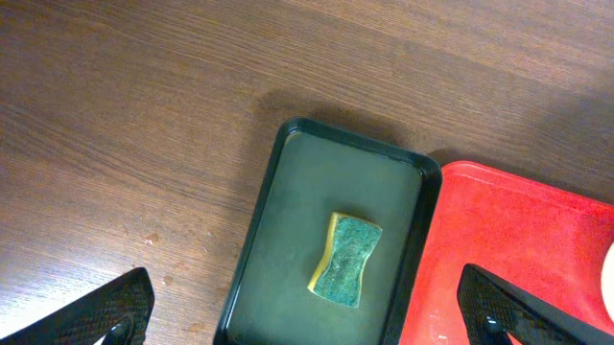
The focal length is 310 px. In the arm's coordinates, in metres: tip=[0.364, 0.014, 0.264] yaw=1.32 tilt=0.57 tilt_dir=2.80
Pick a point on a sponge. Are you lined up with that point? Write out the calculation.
Sponge: at (355, 234)
Going straight down, the gripper lands at: (293, 226)
Error right in the picture: about 0.069 m
Error up in the picture: about -0.006 m
Picture right, in the arm's axes = (cos(yaw), sin(yaw)) = (cos(1.32), sin(1.32)) = (0.248, 0.969)
Picture up, in the arm's axes = (-sin(yaw), cos(yaw)) = (-0.969, 0.248)
Move = error right * picture right + error up * picture up = 0.069 * (0.248, 0.969) + (-0.006) * (-0.969, 0.248) = (0.023, 0.065) m
Target = tip + move = (0.364, 0.014) + (0.023, 0.065) = (0.387, 0.079) m
Length of the move = sqrt(0.023^2 + 0.065^2) = 0.069 m
Lined up (within 0.02 m)? 0.069 >= 0.02, so no
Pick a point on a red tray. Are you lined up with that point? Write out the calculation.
Red tray: at (516, 226)
Going straight down, the gripper lands at: (293, 226)
Error right in the picture: about 0.276 m
Error up in the picture: about 0.003 m
Picture right, in the arm's axes = (cos(yaw), sin(yaw)) = (cos(1.32), sin(1.32)) = (0.248, 0.969)
Picture up, in the arm's axes = (-sin(yaw), cos(yaw)) = (-0.969, 0.248)
Move = error right * picture right + error up * picture up = 0.276 * (0.248, 0.969) + 0.003 * (-0.969, 0.248) = (0.066, 0.268) m
Target = tip + move = (0.364, 0.014) + (0.066, 0.268) = (0.430, 0.282) m
Length of the move = sqrt(0.066^2 + 0.268^2) = 0.276 m
Lined up (within 0.02 m)? 0.276 >= 0.02, so no
